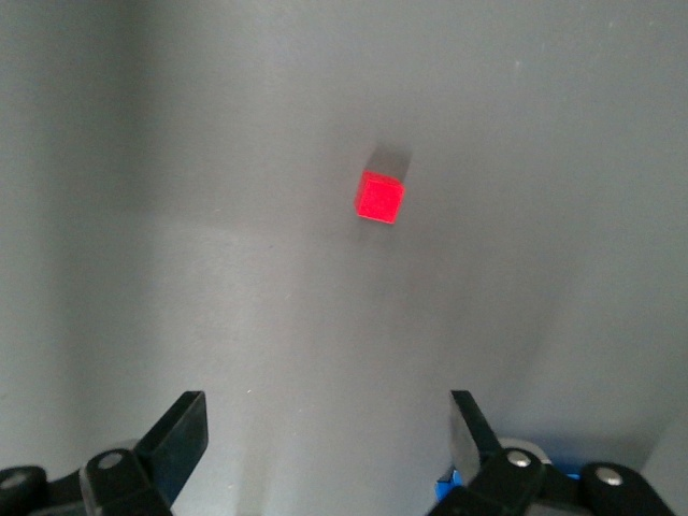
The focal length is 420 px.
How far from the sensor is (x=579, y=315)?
500mm

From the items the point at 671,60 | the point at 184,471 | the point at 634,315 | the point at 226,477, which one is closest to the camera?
the point at 184,471

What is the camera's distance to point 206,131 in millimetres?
372

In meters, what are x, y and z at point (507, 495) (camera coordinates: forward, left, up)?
(0.089, -0.035, -0.051)

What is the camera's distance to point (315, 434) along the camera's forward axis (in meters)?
0.547

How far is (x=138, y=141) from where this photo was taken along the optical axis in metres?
0.371

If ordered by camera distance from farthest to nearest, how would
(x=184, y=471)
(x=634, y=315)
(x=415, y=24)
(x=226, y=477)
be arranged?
1. (x=226, y=477)
2. (x=634, y=315)
3. (x=415, y=24)
4. (x=184, y=471)

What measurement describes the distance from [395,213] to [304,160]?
0.098m

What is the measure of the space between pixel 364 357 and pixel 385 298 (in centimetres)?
8.4

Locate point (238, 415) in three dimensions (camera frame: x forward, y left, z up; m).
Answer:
(0.522, 0.137, -0.196)

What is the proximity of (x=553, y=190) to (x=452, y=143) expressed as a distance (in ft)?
0.403

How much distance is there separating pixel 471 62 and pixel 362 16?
10.4 centimetres

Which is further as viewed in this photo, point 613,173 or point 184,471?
point 613,173

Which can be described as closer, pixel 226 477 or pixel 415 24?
pixel 415 24

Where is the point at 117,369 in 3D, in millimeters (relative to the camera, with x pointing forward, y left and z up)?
(475, 264, -126)

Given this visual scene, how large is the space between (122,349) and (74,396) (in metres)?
0.094

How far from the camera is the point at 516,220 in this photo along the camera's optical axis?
1.434ft

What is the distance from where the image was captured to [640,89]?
0.389 m

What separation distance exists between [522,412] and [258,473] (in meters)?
0.373

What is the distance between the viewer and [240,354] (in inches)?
18.91

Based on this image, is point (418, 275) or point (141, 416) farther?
point (141, 416)

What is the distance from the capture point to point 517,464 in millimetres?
101

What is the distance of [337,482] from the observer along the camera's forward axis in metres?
0.593
